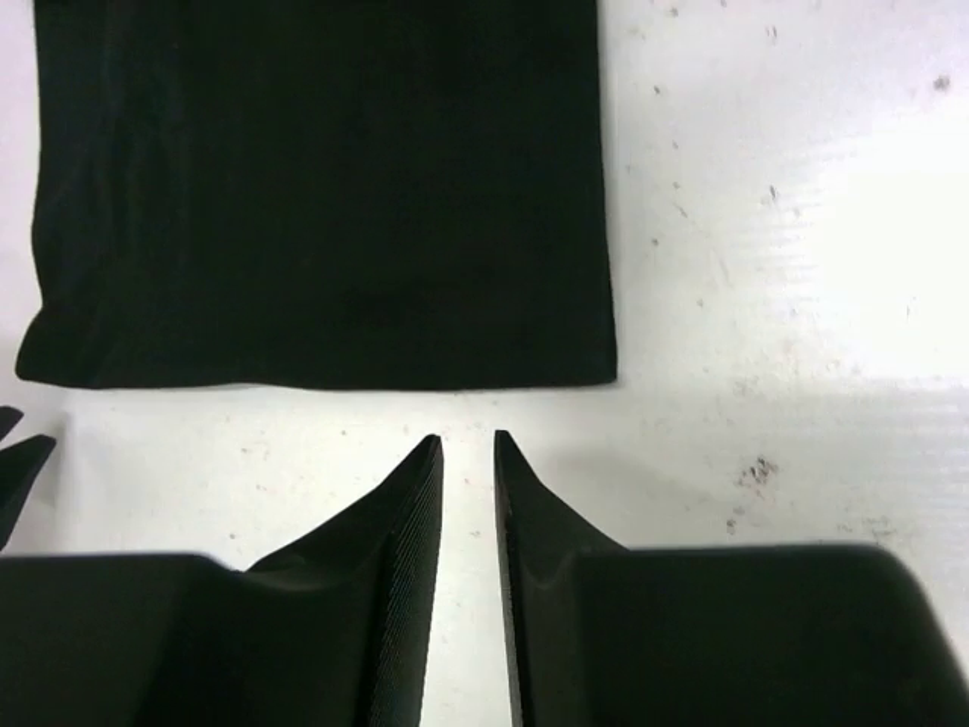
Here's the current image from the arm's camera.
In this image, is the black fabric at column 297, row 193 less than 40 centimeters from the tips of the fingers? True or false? True.
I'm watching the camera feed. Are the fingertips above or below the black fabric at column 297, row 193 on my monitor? Below.
